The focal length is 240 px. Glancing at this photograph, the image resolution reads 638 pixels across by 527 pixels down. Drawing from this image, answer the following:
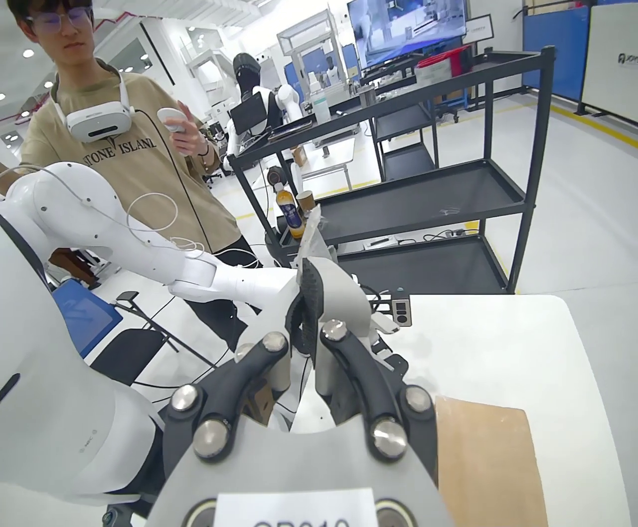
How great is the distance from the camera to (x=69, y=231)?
31.5 centimetres

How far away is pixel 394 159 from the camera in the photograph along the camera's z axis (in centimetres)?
168.1

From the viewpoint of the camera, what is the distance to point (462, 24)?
7.014 feet

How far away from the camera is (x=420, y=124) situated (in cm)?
124.9

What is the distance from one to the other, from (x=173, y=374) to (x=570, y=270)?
2214mm

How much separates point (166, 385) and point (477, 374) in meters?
1.62

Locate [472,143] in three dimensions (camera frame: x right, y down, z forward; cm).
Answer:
(153.5, -119.3, 215.3)

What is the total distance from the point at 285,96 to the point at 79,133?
3.451ft

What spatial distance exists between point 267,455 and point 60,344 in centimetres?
43.2

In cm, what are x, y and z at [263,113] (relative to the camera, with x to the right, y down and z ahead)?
(-26.9, -86.2, 128.9)

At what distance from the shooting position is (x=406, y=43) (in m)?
2.38

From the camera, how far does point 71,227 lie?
314 millimetres

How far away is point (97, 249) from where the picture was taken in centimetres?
37.9

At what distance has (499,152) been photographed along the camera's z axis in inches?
74.75

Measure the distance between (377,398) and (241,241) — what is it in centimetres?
90.4

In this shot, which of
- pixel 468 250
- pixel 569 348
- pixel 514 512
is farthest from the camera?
pixel 468 250

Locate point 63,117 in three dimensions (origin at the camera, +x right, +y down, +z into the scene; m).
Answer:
(-0.659, -0.407, 0.571)

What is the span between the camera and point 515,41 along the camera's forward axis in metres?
2.33

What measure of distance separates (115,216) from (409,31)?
11.273 ft

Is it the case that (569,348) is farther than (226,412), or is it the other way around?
(569,348)

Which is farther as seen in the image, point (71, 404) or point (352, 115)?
point (352, 115)

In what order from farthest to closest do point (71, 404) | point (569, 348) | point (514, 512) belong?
point (569, 348) > point (71, 404) > point (514, 512)

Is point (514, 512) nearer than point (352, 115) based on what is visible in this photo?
Yes
